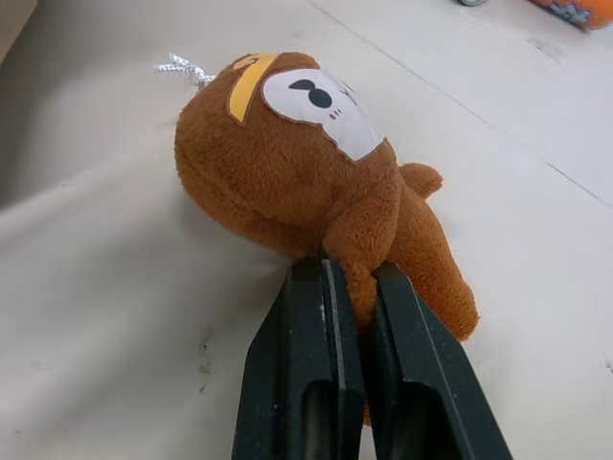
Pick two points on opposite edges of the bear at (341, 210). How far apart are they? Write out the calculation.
Actual span: about 10.4 cm
Edges: (206, 86), (472, 330)
Apparent span = sqrt((472 - 206)^2 + (330 - 86)^2) = 361 px
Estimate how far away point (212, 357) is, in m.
0.098
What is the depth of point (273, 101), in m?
0.096
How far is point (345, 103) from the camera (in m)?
0.103
